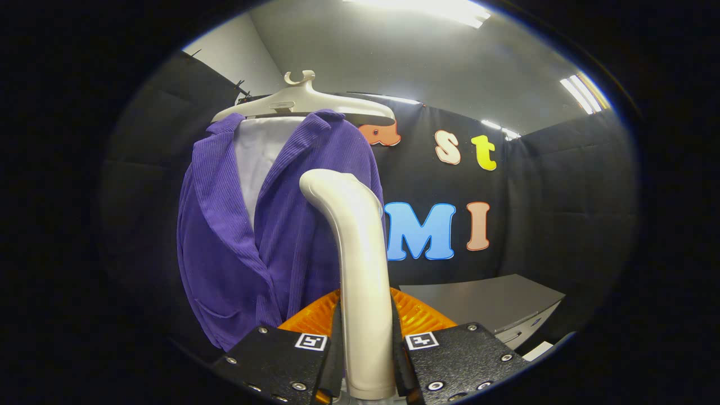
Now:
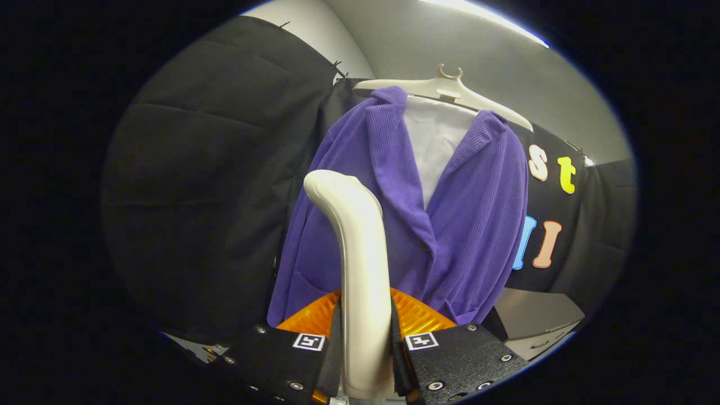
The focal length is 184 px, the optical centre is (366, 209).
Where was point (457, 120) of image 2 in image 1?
[284, 133]
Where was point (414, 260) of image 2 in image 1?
[254, 284]
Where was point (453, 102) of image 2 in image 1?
[288, 113]
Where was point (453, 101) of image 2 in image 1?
[288, 112]
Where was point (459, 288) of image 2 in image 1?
hidden
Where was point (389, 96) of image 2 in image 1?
[218, 127]
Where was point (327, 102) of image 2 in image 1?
hidden
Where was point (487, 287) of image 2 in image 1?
hidden
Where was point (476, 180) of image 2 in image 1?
[292, 195]
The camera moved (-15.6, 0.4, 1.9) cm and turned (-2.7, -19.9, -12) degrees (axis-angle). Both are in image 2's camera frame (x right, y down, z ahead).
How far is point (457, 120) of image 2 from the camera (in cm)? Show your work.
In image 1: (284, 133)
Lens distortion: too large to triangulate
Depth ≈ 23.6 cm
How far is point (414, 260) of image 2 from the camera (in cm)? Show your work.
In image 1: (254, 284)
Lens distortion: too large to triangulate
Depth ≈ 22.4 cm
